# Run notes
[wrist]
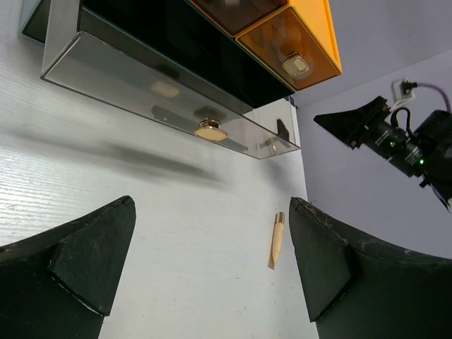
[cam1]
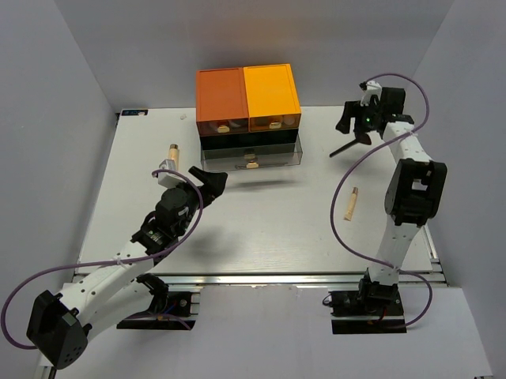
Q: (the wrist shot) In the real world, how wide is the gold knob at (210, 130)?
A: Roughly 0.024 m.
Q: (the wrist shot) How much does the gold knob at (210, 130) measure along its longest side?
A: Roughly 0.034 m.
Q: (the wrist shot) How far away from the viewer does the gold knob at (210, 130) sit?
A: Roughly 0.301 m.
